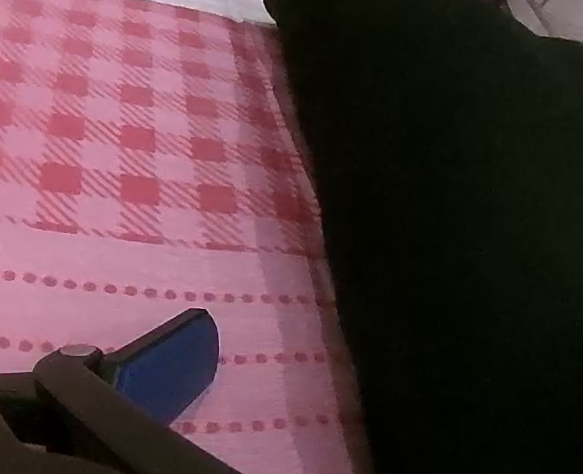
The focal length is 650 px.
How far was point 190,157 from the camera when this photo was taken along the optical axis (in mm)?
223

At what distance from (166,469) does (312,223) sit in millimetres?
150

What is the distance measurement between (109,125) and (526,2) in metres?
0.323

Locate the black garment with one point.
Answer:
(489,191)

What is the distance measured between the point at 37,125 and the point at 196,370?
4.33 inches

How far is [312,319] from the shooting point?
0.611 ft

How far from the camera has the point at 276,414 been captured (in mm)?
159

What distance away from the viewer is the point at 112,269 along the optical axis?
17.5cm

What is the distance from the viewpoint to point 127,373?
0.113m

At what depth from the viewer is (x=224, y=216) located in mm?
207

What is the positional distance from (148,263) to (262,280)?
0.111 ft

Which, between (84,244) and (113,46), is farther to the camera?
(113,46)

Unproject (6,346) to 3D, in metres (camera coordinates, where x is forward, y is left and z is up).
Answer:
(0.145, 0.069, -0.027)

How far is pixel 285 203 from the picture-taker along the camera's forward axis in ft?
0.727

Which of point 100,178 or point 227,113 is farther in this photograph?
point 227,113

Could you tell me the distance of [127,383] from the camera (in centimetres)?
11.3

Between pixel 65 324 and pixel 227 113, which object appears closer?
pixel 65 324

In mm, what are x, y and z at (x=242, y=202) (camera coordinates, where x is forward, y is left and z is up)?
(215, 16, 11)
